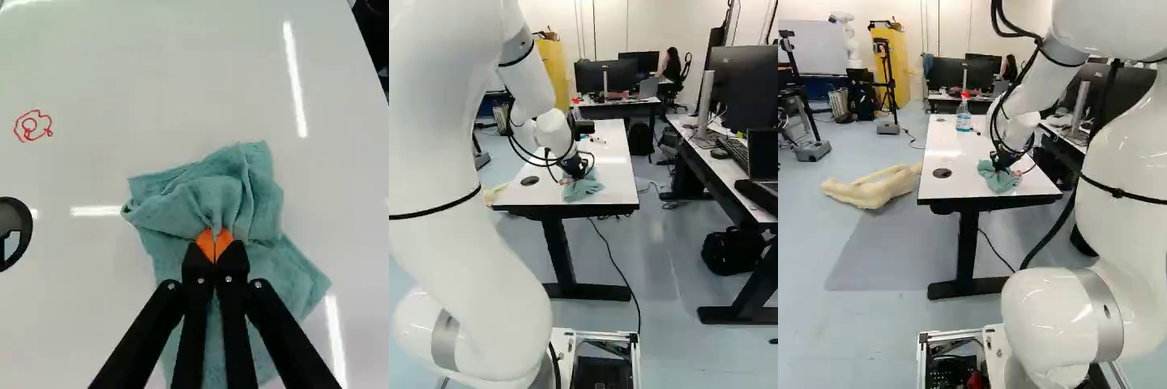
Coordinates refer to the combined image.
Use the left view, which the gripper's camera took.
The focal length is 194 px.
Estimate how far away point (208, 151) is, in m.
0.242
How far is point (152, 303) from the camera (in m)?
0.112
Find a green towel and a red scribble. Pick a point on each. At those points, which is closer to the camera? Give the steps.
Green towel: at (206, 195), depth ~ 16.1 cm
Red scribble: at (30, 125), depth ~ 25.3 cm
Compare the depths: 16.1 < 25.3
Closer to the camera: green towel
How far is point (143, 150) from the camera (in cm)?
24.3
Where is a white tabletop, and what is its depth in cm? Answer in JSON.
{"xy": [68, 323], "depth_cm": 19.6}
